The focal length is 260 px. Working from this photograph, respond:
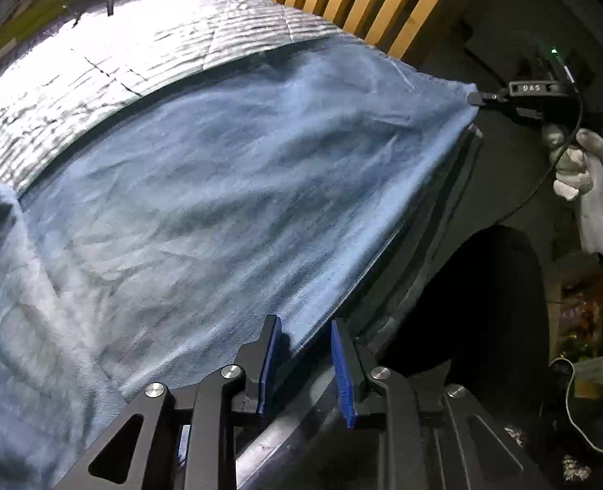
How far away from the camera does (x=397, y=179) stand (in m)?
0.206

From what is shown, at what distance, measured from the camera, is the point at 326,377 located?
0.130 meters

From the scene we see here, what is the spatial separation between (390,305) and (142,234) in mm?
168

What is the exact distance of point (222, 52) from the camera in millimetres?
249

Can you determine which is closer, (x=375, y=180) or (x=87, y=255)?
(x=87, y=255)

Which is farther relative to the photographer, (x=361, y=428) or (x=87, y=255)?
(x=87, y=255)

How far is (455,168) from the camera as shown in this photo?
0.247m

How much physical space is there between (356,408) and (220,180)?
0.159 metres

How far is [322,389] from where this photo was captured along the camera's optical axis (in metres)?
0.127

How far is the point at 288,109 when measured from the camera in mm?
214

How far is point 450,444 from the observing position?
4.5cm

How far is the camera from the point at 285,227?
0.545 ft

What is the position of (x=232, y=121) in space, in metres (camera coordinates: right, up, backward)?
(-0.058, 0.105, -0.194)

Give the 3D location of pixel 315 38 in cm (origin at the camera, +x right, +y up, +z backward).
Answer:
(2.0, 31.0, -29.2)

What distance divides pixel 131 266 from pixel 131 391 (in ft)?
0.246

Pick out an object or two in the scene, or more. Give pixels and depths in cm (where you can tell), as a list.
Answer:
- striped bed cover (97, 69)
- blue pants (205, 189): 16.4 cm

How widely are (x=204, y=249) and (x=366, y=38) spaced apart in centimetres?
54.1
